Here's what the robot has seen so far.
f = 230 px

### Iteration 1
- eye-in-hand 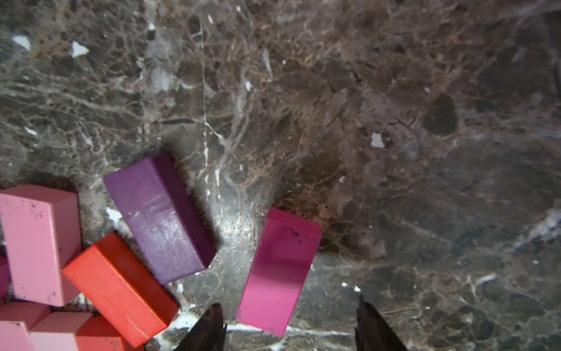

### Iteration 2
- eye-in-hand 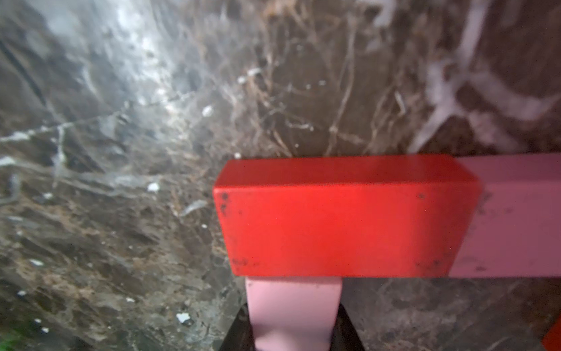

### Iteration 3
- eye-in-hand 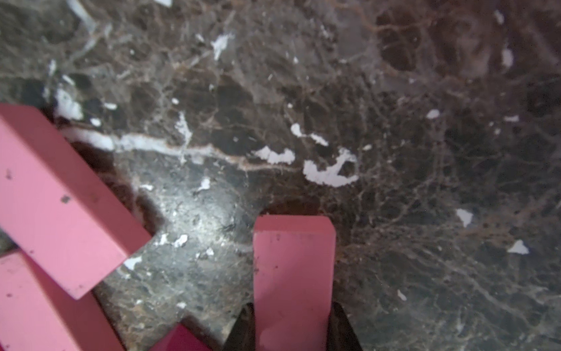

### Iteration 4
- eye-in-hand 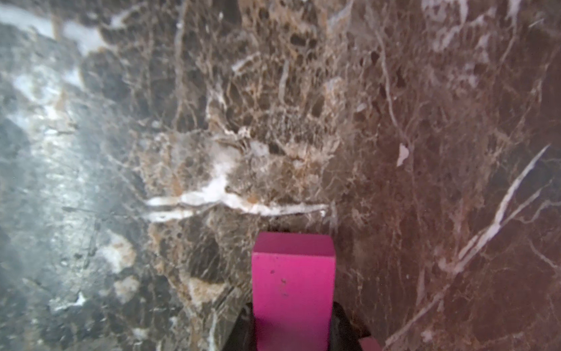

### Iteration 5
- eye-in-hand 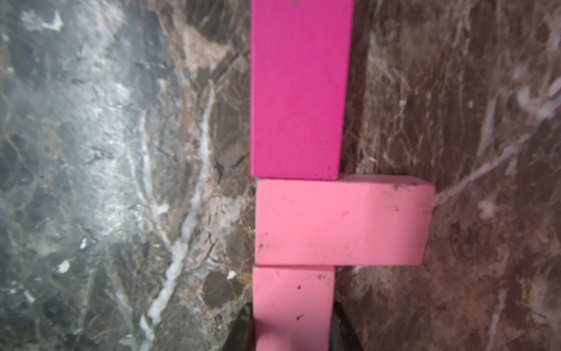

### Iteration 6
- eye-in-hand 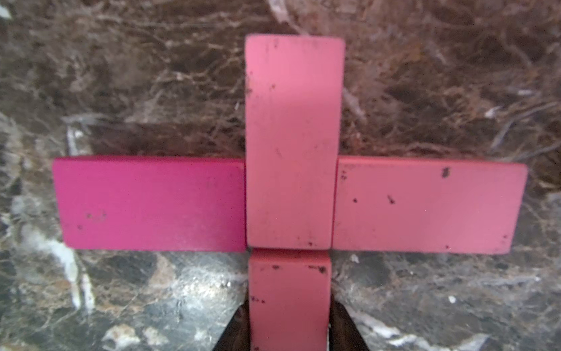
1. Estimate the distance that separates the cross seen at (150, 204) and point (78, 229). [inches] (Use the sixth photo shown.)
1.0
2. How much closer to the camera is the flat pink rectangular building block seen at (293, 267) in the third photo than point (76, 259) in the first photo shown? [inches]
1.9
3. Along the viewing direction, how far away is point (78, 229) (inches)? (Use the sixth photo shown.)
3.0
